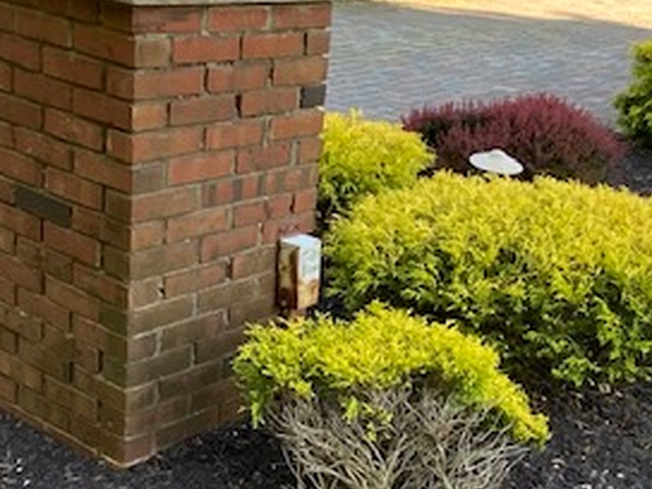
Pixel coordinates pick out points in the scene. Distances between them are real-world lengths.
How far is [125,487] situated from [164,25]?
1137 mm

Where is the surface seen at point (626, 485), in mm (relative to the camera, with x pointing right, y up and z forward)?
(835, -668, 3048)

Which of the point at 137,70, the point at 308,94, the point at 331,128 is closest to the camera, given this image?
the point at 137,70

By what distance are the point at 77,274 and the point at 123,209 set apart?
0.29 m

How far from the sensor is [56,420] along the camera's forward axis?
3.00 m

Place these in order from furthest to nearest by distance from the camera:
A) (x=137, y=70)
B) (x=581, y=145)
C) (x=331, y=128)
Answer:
(x=581, y=145) → (x=331, y=128) → (x=137, y=70)

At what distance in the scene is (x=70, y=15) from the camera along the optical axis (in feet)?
8.74

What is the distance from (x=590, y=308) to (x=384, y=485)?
3.09 ft

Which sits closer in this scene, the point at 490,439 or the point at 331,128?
the point at 490,439

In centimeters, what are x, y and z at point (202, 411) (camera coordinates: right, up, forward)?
(-33, -45, 303)

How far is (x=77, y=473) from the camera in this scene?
2.85 meters

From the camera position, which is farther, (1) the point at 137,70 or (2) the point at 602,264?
(2) the point at 602,264

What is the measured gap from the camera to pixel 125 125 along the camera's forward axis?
2.58 meters

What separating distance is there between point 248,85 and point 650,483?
1.56 metres

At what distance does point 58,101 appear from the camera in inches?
108

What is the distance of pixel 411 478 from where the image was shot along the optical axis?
2625mm

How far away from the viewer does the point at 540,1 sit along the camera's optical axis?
53.6 ft

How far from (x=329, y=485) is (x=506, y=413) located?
473 mm

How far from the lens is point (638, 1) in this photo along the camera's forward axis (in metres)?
17.4

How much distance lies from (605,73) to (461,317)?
8149 mm

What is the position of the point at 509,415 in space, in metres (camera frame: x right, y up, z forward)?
(0.43, -0.40, 2.60)

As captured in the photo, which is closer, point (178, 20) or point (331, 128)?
point (178, 20)

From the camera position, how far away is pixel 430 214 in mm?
3424
